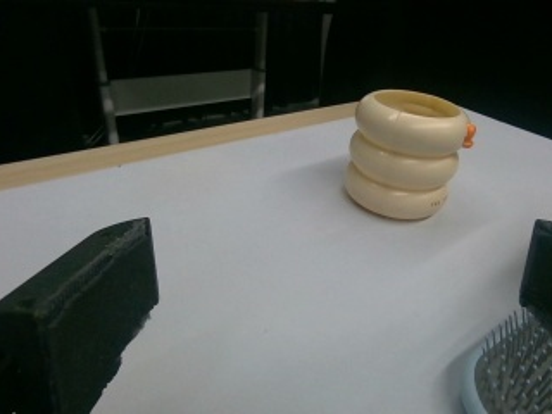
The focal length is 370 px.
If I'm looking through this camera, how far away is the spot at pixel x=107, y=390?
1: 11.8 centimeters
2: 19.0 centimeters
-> 2
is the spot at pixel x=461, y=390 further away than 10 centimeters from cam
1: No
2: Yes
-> 2
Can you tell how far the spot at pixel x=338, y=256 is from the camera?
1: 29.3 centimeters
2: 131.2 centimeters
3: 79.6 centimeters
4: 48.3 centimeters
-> 1
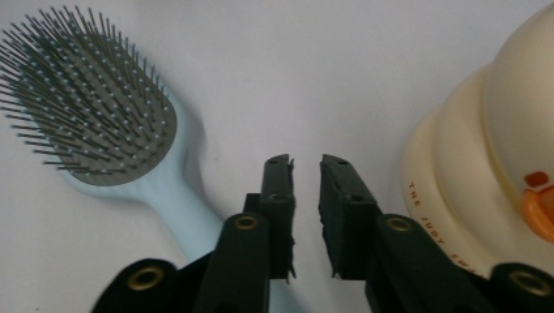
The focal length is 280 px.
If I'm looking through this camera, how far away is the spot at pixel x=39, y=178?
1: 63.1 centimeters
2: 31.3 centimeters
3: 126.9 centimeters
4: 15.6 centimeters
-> 4
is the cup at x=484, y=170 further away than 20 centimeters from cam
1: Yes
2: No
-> 2
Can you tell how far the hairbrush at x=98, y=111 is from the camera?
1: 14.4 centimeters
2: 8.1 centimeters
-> 1
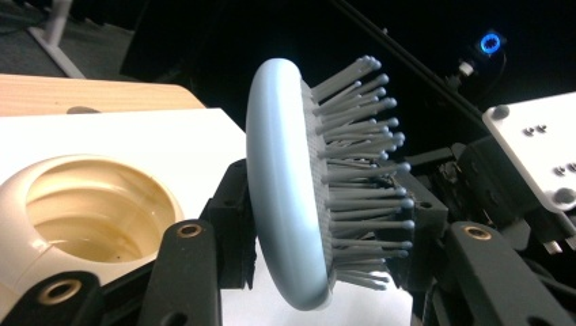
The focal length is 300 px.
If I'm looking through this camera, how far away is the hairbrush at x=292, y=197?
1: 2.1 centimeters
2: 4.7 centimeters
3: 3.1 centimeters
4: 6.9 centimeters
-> 4
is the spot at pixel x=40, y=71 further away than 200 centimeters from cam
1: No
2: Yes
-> 1
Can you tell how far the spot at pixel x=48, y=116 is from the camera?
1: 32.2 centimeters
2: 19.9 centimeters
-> 1
